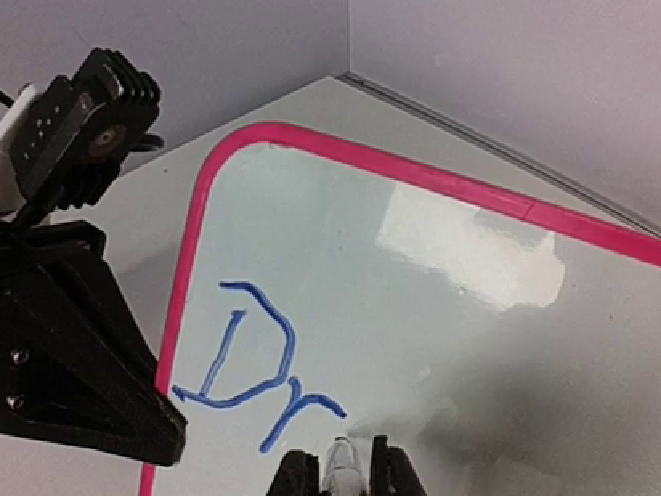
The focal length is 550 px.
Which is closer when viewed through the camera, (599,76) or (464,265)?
(464,265)

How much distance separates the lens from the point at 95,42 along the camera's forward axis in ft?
1.62

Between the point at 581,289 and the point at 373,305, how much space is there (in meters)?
0.05

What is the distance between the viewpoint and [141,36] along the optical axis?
0.53 metres

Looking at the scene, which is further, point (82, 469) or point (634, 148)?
point (634, 148)

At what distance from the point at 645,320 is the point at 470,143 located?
0.52 metres

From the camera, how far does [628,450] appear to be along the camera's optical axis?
4.54 inches

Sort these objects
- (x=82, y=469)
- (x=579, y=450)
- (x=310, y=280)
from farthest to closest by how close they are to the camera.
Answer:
1. (x=82, y=469)
2. (x=310, y=280)
3. (x=579, y=450)

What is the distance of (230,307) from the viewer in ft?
0.53

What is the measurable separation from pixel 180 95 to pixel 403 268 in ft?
1.75

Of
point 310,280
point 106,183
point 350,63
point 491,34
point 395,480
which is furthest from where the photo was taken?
point 350,63

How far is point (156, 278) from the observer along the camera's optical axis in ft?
1.55

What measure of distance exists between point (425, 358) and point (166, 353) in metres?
0.09

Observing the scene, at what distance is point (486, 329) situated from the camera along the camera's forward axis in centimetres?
12.9

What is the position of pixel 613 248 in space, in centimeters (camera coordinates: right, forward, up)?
(6.4, 11.5, -0.1)

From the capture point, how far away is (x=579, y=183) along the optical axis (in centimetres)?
56.8

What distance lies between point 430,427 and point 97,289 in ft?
0.42

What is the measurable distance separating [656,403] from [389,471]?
0.07 meters

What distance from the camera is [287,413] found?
0.15 metres

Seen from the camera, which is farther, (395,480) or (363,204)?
(363,204)

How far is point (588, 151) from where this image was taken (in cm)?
54.0

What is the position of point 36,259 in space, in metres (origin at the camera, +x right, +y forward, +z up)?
(-0.108, 0.183, -0.006)

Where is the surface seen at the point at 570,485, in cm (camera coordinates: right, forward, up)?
(5.9, 12.2, -6.1)
